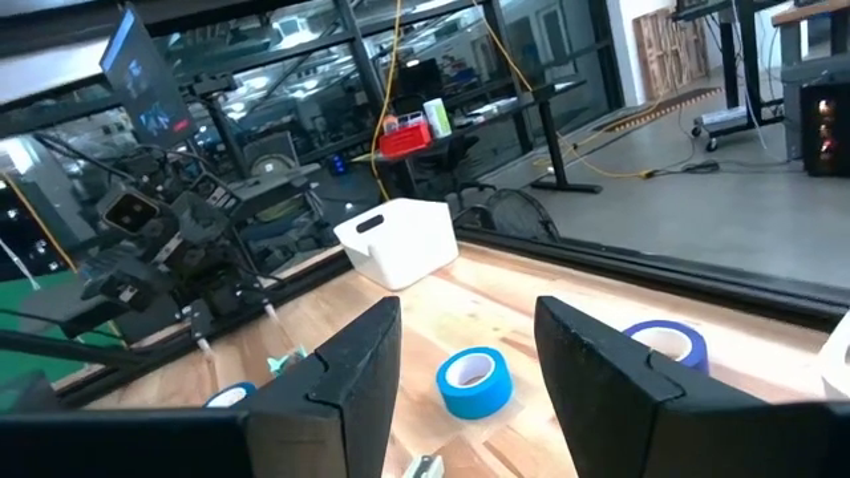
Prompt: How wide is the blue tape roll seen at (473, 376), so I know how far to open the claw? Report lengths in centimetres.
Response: About 5.7cm

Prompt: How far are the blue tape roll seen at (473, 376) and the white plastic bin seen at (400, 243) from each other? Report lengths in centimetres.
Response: About 26.4cm

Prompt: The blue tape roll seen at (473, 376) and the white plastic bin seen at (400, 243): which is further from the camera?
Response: The white plastic bin

